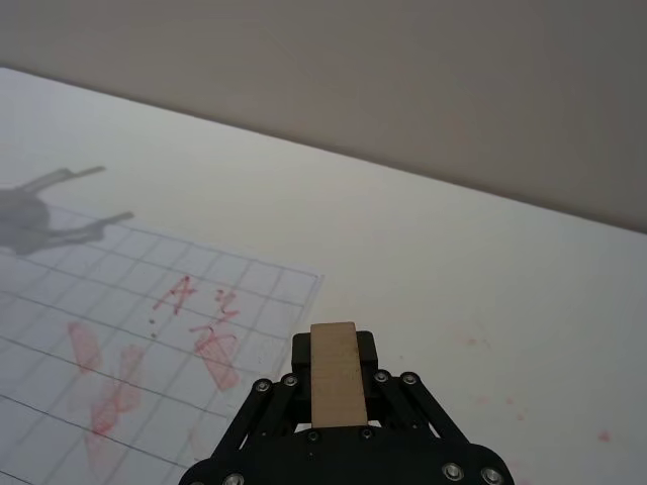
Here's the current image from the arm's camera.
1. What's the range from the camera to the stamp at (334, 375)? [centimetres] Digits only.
14.2
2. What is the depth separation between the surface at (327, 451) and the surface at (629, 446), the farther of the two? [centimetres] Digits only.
12.1
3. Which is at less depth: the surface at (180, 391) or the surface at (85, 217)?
surface at (180, 391)
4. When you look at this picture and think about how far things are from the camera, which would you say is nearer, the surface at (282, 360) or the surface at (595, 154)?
surface at (282, 360)
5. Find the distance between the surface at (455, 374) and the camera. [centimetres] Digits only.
24.9
